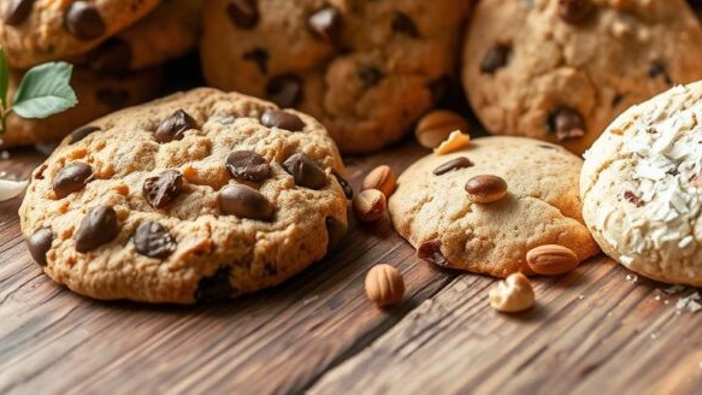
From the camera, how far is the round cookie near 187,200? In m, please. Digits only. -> 0.492
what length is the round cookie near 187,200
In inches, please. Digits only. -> 3.1
